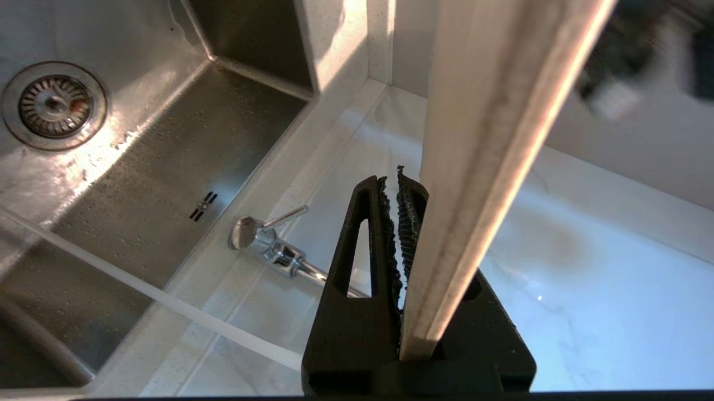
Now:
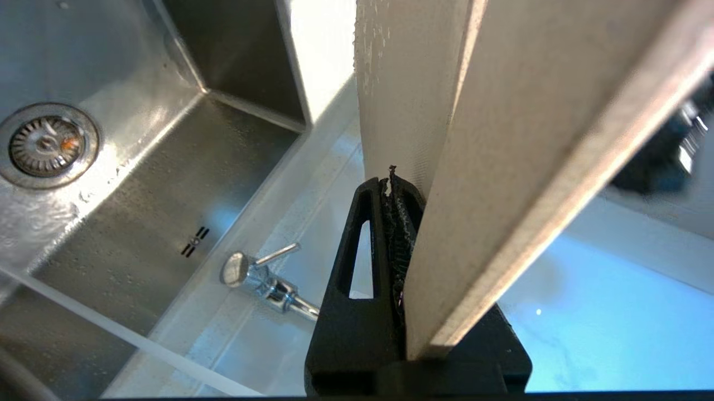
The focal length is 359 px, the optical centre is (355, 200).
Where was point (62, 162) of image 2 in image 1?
[71, 125]
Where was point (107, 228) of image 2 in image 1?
[116, 192]
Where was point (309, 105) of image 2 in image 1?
[317, 73]
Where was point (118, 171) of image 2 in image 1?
[126, 136]
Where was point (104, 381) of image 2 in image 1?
[116, 338]
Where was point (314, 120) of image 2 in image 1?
[322, 88]
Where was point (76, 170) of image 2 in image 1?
[85, 133]
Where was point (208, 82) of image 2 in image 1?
[215, 49]
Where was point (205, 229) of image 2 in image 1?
[213, 194]
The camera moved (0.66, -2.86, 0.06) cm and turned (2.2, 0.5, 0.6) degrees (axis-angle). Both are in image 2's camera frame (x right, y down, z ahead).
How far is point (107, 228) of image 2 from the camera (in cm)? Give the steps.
Same point in image 1: (116, 192)
Lens distortion: small
Without the rotation = (116, 192) rotated by (-2.2, -0.5, -0.6) degrees = (111, 208)
Parallax in y = 208 - 228 = -20 px
Pixels from centre = 208 - 200 = 8 px
Depth = (focal length · move down - pixels from centre · move ahead) / parallax = (359 · (-2.86) - 8 · 0.06) / (-20) = (-1026.74 - 0.48) / (-20) = -1027.22 / (-20) = 51.4 cm
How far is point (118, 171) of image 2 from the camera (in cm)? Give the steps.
Same point in image 1: (126, 136)
Lens distortion: small
Without the rotation = (126, 136) rotated by (-2.2, -0.5, -0.6) degrees = (122, 152)
Parallax in y = 152 - 171 = -19 px
Pixels from centre = 152 - 200 = -48 px
Depth = (focal length · move down - pixels from centre · move ahead) / parallax = (359 · (-2.86) - (-48) · 0.06) / (-19) = (-1026.74 - (-2.88)) / (-19) = -1023.86 / (-19) = 53.9 cm
